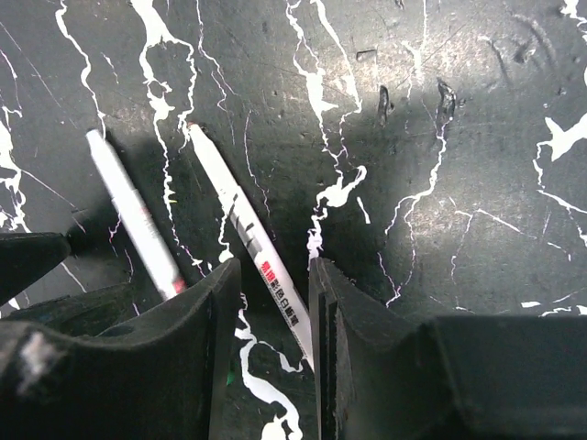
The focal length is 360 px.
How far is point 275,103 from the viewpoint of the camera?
13.8 centimetres

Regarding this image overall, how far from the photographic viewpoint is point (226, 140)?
146 mm

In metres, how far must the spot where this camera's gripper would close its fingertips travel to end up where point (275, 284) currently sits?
0.012

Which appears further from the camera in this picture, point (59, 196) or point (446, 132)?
point (59, 196)

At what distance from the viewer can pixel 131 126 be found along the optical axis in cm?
15.3

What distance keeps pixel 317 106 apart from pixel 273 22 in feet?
0.112

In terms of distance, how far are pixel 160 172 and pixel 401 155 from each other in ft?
0.328

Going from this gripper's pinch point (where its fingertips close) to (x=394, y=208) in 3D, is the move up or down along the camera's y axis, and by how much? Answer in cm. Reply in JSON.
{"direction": "up", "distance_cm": 2.3}

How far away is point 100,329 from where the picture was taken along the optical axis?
148 millimetres

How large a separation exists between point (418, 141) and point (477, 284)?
0.200 ft

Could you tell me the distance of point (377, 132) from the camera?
0.133 metres

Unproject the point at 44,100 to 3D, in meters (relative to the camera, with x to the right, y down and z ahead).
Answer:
(-0.111, -0.055, 0.158)

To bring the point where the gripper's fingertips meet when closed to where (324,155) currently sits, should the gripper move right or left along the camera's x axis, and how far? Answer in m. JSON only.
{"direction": "right", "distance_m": 0.020}

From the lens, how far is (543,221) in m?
0.130

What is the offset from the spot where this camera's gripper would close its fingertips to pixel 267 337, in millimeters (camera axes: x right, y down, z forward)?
(-4, 36, 18)

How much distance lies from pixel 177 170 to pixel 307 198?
0.188 feet

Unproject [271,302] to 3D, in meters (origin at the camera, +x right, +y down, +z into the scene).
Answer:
(-0.010, 0.035, 0.162)

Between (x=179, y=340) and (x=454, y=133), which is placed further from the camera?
(x=454, y=133)

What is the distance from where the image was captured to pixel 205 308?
0.090 m

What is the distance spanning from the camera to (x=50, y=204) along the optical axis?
0.567 feet

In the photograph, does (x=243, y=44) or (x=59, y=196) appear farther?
(x=59, y=196)

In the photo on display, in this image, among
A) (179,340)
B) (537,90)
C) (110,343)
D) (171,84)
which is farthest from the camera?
(171,84)

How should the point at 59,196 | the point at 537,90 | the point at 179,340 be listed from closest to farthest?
1. the point at 179,340
2. the point at 537,90
3. the point at 59,196

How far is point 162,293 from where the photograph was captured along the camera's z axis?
170mm

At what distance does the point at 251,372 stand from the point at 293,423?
0.110 ft

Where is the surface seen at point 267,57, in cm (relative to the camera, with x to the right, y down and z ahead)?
(-1.0, -6.2, 13.4)

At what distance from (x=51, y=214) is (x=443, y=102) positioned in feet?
0.595
